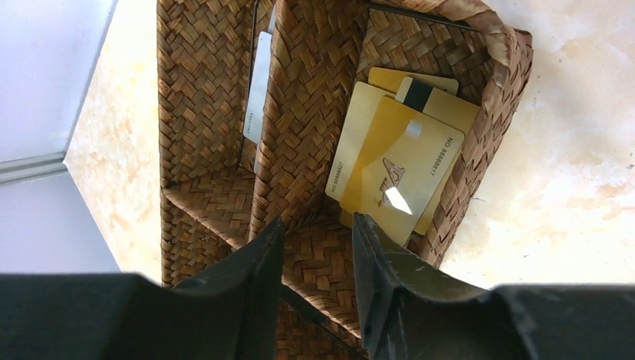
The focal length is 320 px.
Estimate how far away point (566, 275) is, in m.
0.174
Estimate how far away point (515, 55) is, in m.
0.101
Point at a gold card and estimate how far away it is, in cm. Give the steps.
Pixel: (411, 146)
Endpoints: (359, 152), (434, 190)
Span in the image = √((434 − 359)² + (190 − 152)²) = 84 px
True span ≈ 5.4 cm
Distance = focal length × true span / span in the image = 320 × 5.4 / 84 = 20.6 cm
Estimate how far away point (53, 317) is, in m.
0.031
